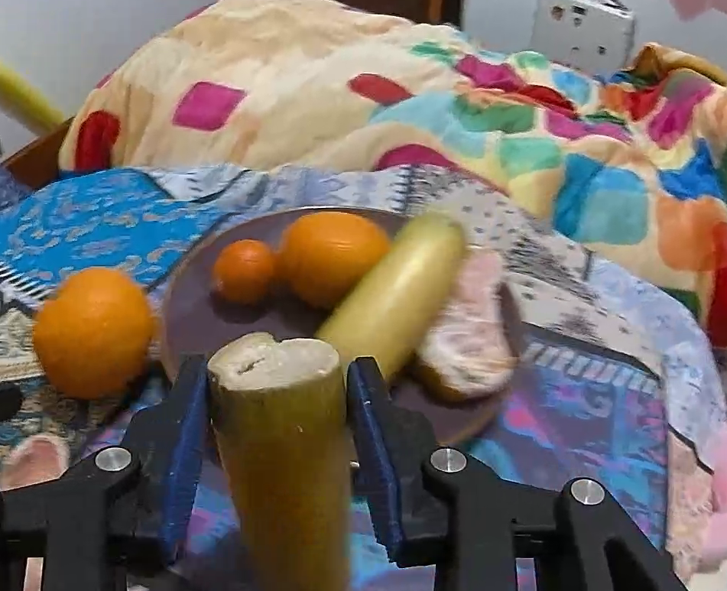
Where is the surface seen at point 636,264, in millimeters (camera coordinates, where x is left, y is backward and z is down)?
(-289, -437, -26)

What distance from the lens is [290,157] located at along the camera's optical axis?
512 millimetres

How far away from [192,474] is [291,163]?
46.7 cm

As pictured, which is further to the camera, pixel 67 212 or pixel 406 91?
pixel 406 91

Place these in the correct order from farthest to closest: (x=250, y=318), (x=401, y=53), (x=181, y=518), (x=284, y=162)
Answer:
(x=401, y=53) → (x=284, y=162) → (x=250, y=318) → (x=181, y=518)

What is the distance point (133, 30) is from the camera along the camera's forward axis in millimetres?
1397

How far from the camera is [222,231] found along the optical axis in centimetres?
29.0

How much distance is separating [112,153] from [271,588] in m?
0.68

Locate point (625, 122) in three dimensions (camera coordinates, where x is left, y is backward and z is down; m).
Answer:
(-0.536, -0.791, -0.319)

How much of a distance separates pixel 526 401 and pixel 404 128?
0.33 m

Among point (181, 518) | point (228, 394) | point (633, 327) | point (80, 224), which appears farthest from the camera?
point (80, 224)

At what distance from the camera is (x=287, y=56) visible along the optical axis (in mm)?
657

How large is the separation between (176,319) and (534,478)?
0.645ft

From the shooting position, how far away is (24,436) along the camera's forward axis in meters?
0.18

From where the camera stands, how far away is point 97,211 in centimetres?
32.8

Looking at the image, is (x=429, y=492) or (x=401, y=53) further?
(x=401, y=53)

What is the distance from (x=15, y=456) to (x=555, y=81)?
1.02 metres

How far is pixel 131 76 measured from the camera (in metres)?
0.62

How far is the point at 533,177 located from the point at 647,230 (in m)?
0.14

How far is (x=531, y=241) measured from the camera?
1.237ft

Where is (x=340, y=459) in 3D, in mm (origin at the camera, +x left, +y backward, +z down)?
(5, -117, 42)

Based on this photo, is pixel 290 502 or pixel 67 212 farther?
pixel 67 212

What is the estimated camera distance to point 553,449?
0.21m
